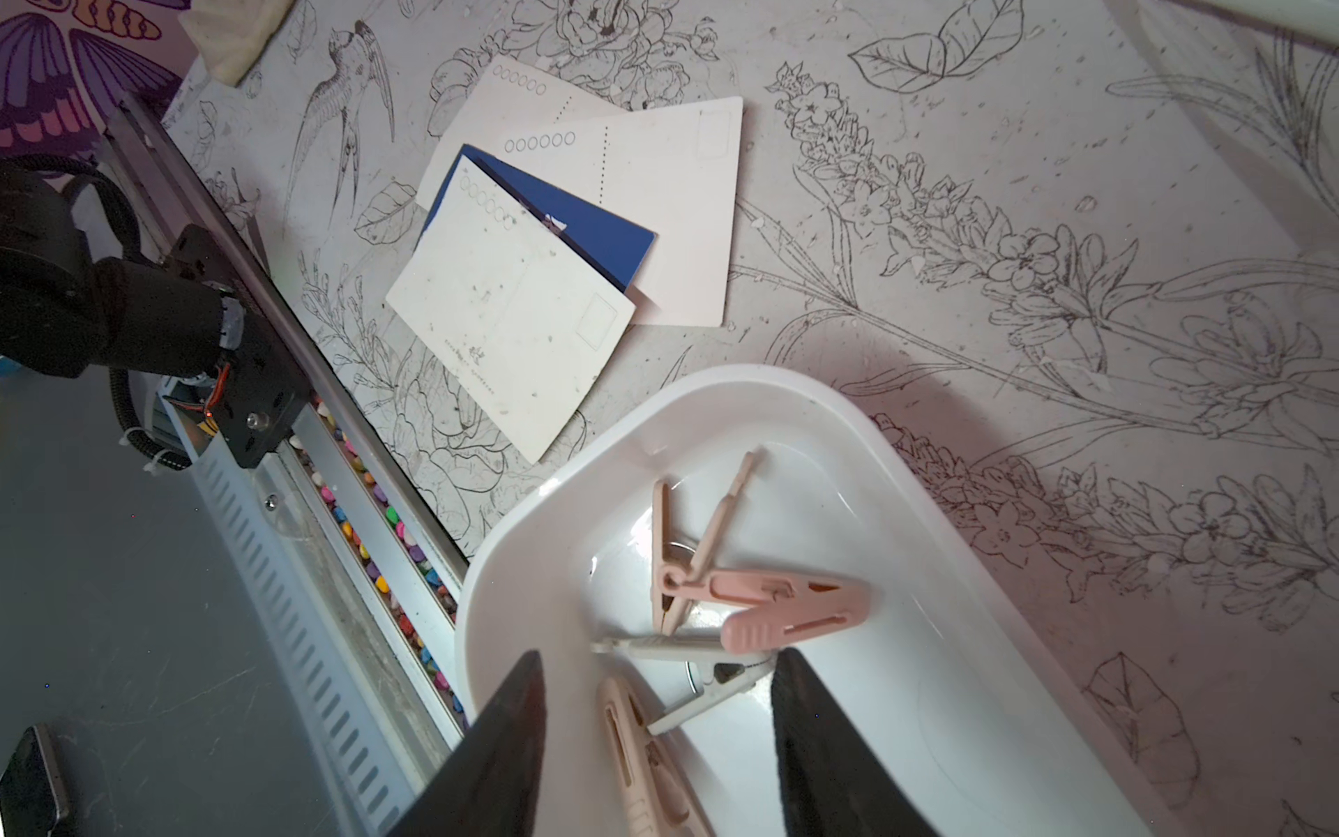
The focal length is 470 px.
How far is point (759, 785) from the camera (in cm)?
19.0
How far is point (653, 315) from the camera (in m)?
0.232
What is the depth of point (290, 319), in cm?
32.9
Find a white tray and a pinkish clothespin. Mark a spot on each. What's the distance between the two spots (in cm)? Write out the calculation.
White tray: at (946, 681), depth ≈ 17.1 cm
Pinkish clothespin: at (797, 605), depth ≈ 17.2 cm
Difference in the image plane ≈ 6.0 cm
Depth difference = 17.2 - 17.1 = 0.1 cm
Distance = sqrt(difference in the image plane^2 + depth difference^2) = sqrt(6.0^2 + 0.1^2) = 6.0 cm
